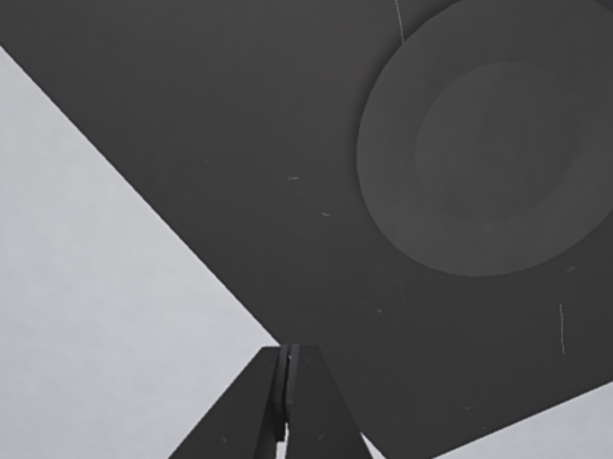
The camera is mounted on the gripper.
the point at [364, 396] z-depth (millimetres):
527
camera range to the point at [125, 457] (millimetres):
2013
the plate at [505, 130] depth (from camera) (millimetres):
379
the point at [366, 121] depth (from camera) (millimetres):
371
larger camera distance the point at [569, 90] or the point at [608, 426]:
point at [608, 426]
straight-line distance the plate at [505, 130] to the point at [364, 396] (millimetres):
353
